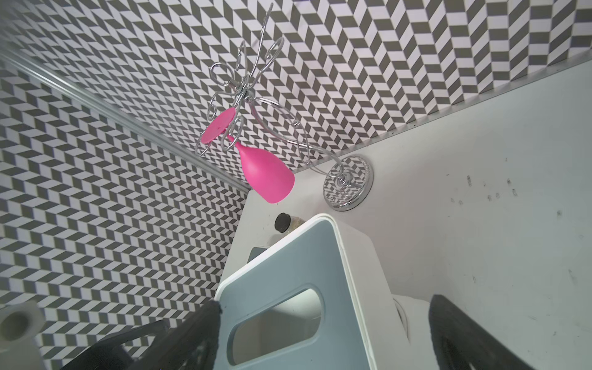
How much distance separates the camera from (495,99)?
1.307ft

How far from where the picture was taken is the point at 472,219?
33.5cm

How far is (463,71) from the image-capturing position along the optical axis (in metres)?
0.379

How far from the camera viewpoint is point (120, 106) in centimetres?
64.3

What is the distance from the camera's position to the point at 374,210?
45.5cm

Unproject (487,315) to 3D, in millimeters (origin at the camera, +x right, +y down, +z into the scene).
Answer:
(243, 157, 279)

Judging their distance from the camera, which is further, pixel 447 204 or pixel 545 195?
pixel 447 204

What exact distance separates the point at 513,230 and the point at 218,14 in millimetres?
589

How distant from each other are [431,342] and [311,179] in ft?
1.636

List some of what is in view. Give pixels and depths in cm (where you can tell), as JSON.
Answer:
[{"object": "chrome wire rack", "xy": [347, 182]}, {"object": "grey-lidded tissue box", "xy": [304, 272], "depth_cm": 17.8}]

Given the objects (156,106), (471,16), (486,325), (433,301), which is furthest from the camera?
(156,106)

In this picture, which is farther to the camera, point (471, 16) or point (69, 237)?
point (69, 237)

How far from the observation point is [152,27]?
16.63 inches

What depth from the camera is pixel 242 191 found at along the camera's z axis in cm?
97.5

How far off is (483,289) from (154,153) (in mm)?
928

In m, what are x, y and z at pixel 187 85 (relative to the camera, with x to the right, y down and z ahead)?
(-0.304, -0.252, 0.528)

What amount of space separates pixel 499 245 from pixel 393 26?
0.361 metres

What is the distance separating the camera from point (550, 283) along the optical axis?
25.6cm
